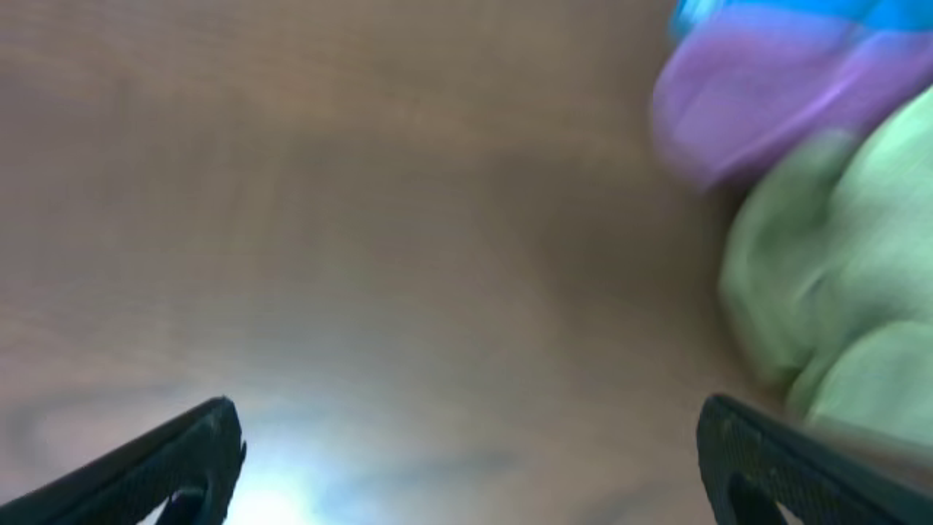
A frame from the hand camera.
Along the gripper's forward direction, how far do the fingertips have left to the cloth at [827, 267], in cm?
14.8
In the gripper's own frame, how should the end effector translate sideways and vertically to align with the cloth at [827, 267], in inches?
7.4 to the right, 1.3 down
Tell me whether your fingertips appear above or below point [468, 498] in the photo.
above
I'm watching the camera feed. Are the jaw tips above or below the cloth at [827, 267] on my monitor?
below
